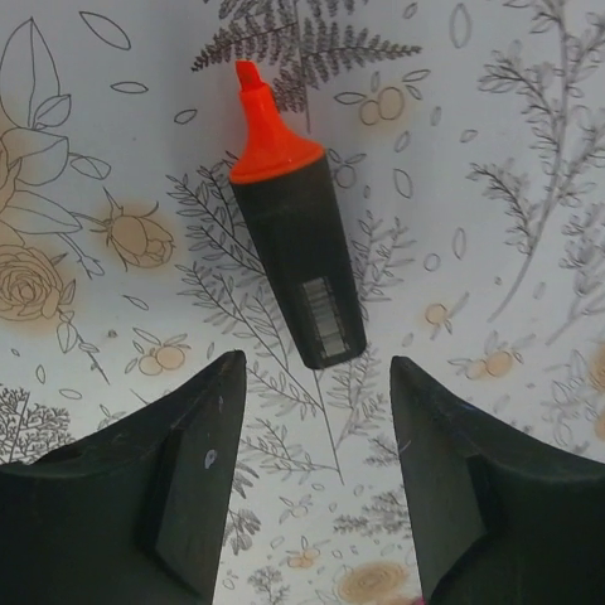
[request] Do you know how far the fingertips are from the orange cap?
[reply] 63 mm
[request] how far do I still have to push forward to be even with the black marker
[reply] 28 mm
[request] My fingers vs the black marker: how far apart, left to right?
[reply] 9 mm to the left
